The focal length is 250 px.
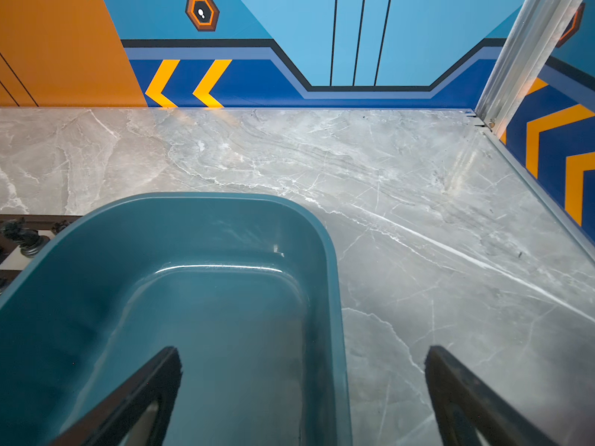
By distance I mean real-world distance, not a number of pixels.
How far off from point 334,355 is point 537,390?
0.145 m

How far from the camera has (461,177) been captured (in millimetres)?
279

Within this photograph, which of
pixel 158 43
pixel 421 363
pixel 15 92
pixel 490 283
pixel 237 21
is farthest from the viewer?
pixel 15 92

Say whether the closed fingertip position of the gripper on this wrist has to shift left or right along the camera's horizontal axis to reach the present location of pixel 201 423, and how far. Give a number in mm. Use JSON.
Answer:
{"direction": "left", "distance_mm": 54}

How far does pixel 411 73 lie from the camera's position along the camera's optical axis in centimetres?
39.1

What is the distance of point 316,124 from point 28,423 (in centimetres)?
36.1

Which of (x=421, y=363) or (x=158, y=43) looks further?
(x=158, y=43)

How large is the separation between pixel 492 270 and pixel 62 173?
454 millimetres

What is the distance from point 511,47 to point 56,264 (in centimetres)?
55.3

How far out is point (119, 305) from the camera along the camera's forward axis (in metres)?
0.179

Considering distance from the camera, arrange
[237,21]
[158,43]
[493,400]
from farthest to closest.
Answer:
[158,43], [237,21], [493,400]

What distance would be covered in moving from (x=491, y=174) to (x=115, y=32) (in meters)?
0.544

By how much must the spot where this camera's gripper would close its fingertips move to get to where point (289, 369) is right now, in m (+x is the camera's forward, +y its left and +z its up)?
(0.062, 0.006, -0.037)

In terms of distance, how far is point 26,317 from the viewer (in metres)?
0.129

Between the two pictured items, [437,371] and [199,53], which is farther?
[199,53]

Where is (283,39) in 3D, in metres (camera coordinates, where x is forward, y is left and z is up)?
(0.368, 0.021, 0.256)

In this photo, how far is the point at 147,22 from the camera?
0.360 meters

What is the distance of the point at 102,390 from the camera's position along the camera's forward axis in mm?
152

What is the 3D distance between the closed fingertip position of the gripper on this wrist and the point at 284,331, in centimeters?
7.9

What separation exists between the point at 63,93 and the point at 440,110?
0.633 metres

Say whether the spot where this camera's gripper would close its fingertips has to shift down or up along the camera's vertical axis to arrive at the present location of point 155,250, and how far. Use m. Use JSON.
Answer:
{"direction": "up", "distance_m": 0.029}

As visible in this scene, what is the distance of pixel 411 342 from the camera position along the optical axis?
168 mm

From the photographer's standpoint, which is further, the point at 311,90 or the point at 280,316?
the point at 311,90

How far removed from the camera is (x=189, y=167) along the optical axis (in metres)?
0.299

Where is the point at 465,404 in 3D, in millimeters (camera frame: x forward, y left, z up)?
(72, -48, -49)

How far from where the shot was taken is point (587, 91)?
0.280 m

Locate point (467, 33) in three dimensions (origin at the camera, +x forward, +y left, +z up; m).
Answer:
(0.350, -0.245, 0.256)
